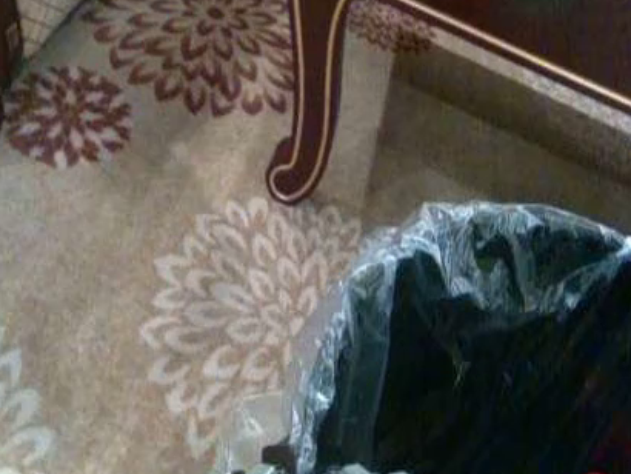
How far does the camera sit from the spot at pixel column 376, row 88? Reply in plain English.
About 113.6cm.

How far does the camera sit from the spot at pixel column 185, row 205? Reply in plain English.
About 81.4cm.

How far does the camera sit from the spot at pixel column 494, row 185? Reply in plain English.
About 106.2cm.

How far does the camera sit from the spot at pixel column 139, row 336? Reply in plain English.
About 66.3cm.

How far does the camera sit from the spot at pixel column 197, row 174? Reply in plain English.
About 85.9cm.

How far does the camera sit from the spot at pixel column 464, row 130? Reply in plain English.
About 114.2cm.

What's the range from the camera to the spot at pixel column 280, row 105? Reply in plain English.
It's about 102.2cm away.

